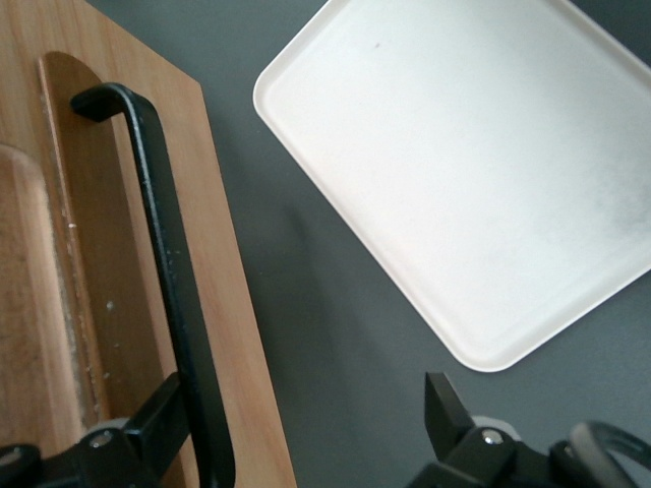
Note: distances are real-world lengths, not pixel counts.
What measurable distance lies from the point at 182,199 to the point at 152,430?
0.443 feet

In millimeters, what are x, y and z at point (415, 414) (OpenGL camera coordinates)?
(82, -163, -375)

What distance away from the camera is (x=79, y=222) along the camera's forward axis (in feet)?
0.502

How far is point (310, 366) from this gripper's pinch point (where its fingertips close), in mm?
267

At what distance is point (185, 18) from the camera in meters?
0.466

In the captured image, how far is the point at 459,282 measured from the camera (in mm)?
364

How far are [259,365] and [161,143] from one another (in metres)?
0.133

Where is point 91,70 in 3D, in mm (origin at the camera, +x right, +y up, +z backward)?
(-115, 84, -186)

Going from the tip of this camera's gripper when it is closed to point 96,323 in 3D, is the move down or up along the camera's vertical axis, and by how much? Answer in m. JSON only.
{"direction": "up", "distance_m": 0.024}

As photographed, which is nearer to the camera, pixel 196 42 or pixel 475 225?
pixel 475 225

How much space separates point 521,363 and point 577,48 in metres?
0.280

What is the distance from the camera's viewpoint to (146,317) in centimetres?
16.9

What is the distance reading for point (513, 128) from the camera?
351 millimetres

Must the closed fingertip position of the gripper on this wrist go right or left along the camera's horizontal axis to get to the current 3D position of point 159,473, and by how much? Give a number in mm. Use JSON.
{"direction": "left", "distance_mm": 39}

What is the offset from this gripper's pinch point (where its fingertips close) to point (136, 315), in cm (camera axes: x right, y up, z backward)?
(-7.2, 2.3, -0.9)

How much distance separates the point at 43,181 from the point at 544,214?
1.167 feet

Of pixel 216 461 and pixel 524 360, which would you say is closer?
pixel 216 461

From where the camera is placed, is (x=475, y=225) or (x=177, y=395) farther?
(x=475, y=225)

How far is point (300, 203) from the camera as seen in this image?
1.368 feet

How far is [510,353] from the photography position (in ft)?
1.142

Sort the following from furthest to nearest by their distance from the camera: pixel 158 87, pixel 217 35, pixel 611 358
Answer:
pixel 217 35 > pixel 611 358 > pixel 158 87

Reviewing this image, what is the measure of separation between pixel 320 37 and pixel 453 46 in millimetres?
137

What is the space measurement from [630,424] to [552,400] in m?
0.057

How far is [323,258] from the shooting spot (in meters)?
0.408

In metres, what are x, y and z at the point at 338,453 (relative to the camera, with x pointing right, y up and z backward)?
(0.008, -0.215, -0.399)

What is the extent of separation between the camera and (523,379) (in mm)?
345

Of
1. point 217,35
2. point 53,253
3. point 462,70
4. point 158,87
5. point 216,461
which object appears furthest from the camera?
point 217,35
